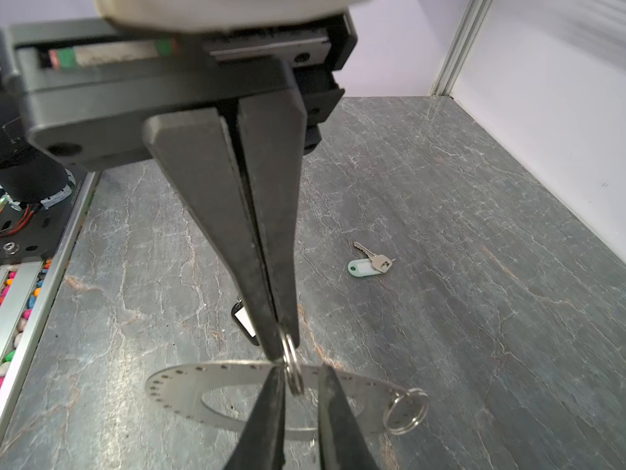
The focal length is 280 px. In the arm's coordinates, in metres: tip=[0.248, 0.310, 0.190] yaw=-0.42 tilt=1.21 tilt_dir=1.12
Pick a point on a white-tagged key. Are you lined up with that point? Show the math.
White-tagged key: pixel (371, 264)
Where the gripper would land if lowered vertically: (276, 452)
Error right in the picture ≈ 0.108 m
Error up in the picture ≈ 0.171 m
Picture right, in the arm's axes = (cos(yaw), sin(yaw)) = (cos(-0.42), sin(-0.42)) = (0.913, -0.408)
Picture up, in the arm's axes = (-sin(yaw), cos(yaw)) = (0.408, 0.913)
Move = error right * picture right + error up * picture up = 0.108 * (0.913, -0.408) + 0.171 * (0.408, 0.913) = (0.168, 0.112) m
Goal = tip + move = (0.248, 0.310) + (0.168, 0.112) = (0.416, 0.422) m
Length of the move = sqrt(0.168^2 + 0.112^2) = 0.202 m
Lined up (within 0.02 m)? 0.202 >= 0.02, so no
